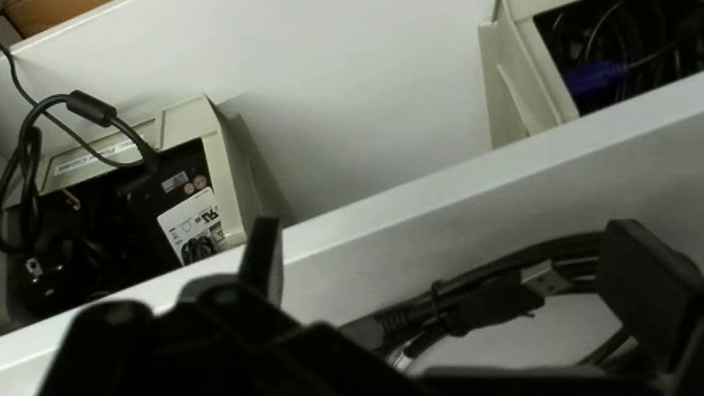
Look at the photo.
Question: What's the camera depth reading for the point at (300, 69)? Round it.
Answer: about 52 centimeters

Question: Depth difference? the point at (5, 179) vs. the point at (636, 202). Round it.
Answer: about 22 centimeters

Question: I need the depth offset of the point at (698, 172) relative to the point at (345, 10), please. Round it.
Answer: about -27 centimeters

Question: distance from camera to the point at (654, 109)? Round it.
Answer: about 21 centimeters

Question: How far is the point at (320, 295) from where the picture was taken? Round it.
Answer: about 23 centimeters

